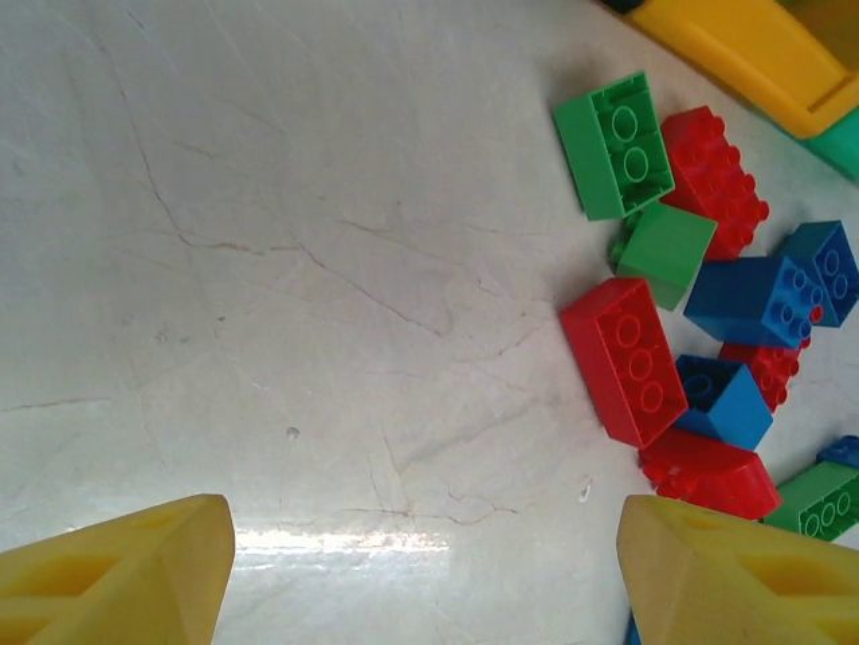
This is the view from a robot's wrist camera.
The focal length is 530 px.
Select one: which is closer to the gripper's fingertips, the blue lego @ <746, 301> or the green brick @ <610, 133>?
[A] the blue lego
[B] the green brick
B
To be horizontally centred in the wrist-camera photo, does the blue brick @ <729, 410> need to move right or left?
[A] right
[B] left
B
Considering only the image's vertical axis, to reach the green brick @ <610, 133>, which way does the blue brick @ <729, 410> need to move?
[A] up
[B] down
A
